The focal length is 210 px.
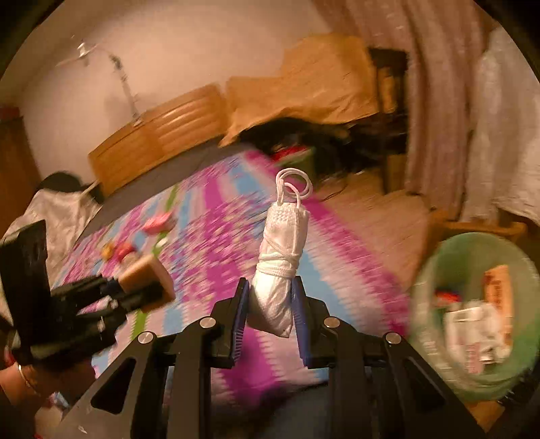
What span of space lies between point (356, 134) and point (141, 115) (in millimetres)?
1889

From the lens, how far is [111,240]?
735 mm

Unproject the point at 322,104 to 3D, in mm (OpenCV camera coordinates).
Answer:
(359, -849, 1187)

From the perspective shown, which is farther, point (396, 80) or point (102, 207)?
point (102, 207)

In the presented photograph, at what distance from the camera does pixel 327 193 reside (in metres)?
1.443

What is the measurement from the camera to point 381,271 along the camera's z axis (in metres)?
0.277

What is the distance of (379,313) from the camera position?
0.235 meters

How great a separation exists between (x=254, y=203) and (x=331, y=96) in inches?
45.54

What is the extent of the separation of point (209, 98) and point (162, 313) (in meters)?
1.896

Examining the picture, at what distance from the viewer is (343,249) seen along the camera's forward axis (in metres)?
0.326

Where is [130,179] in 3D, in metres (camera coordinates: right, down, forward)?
(-1.384, -0.511, 1.686)

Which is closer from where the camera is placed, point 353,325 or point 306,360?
point 306,360

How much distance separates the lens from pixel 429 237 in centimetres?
30.0

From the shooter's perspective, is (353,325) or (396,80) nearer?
(353,325)

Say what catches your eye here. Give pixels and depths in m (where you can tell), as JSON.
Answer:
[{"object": "rolled white mask", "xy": [281, 266], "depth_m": 0.117}, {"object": "bin", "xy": [473, 304]}, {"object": "sponge", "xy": [145, 276], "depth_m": 0.158}]

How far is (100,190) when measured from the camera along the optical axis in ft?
5.229

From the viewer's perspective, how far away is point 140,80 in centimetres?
128.3

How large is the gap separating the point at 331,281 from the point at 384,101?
1.200m
